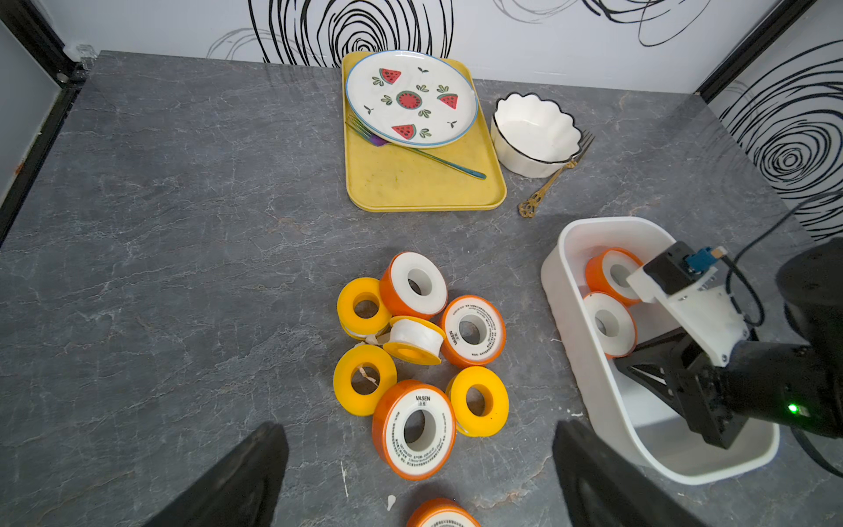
How much does the wrist need to advance for the fingertips to be even with the gold fork seen at (528,205)?
[A] 13.9 inches
[B] 52.9 inches
[C] 103.1 inches
[D] 27.1 inches
A
How much does the wrist need to advance for the fingertips to be even with the white storage box seen at (712,463)?
[A] 7.4 inches
[B] 14.3 inches
[C] 3.8 inches
[D] 27.5 inches
C
How much does the wrist need to advance for the fingertips to be even with the yellow spool seen at (364,355)?
[A] 6.0 inches
[B] 10.2 inches
A
How much does the wrist need to advance for the fingertips to be even with the orange spool seen at (414,460)?
[A] 3.5 inches
[B] 1.9 inches
A
